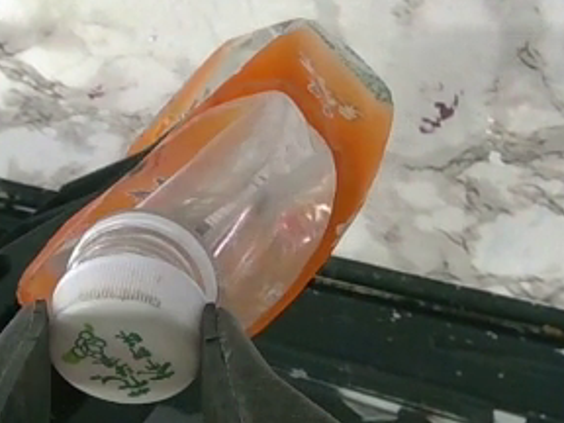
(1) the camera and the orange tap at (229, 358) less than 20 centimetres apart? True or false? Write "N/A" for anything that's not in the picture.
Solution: N/A
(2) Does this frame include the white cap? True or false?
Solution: True
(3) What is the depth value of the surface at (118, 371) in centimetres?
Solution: 13.9
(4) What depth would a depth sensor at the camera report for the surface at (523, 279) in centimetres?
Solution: 41.5
